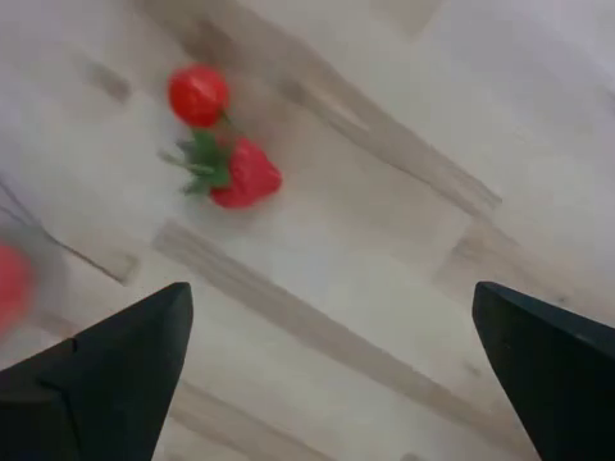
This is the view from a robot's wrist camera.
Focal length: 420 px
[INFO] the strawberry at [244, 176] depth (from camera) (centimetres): 17.4
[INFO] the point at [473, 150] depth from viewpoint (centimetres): 20.4
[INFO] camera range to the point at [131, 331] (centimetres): 7.6
